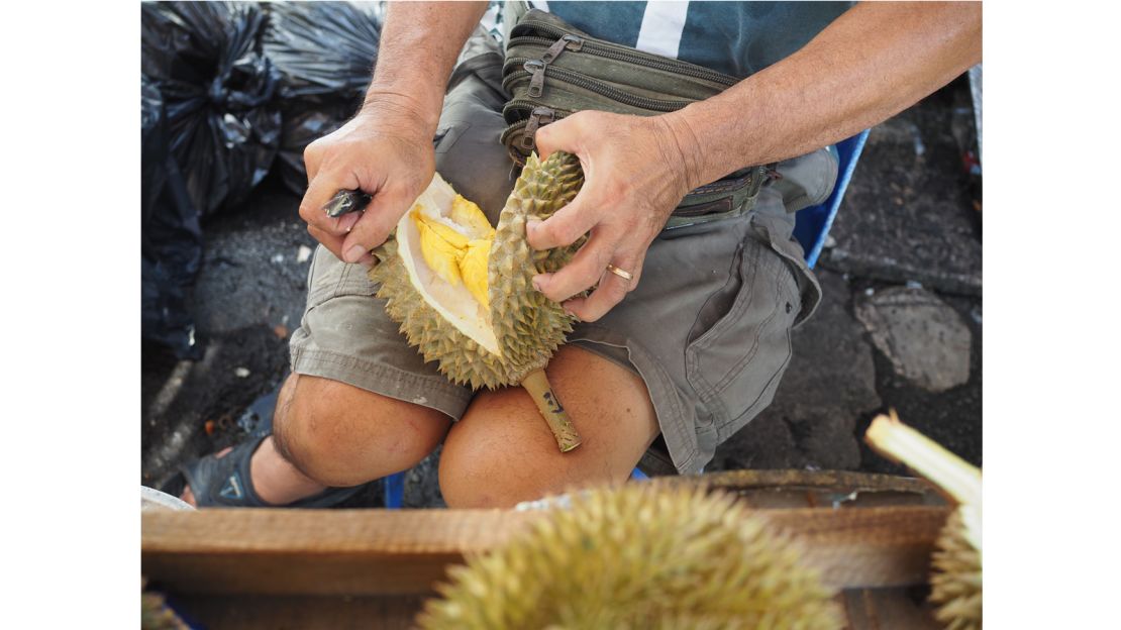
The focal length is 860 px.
Q1. Could you work out the distance between the black waist bag at pixel x=617, y=88 and the black plastic bag at pixel x=165, y=234 in cm?
A1. 75.4cm

Q2. Is it the durian husk at pixel x=639, y=569 or the black plastic bag at pixel x=165, y=234 that's farther from the camera?
A2. the black plastic bag

Q3. Estimate the real-world distance between point x=649, y=154 and the durian husk at pixel x=639, y=569. (in cm)
A3. 44.0cm

Q4. Which is farther out, point x=755, y=47 or point x=189, y=425?
A4. point x=189, y=425

Q5. I'd like the distance from the camera to the black waist bag at pixel x=617, y=88. (in cm)
A5. 85.6cm

Q6. More than 100cm between the camera and point x=649, y=154? (yes/no)
A6. no

Q7. Between point x=189, y=425 and point x=755, y=8, how far is it in cm?
A7. 91.0cm

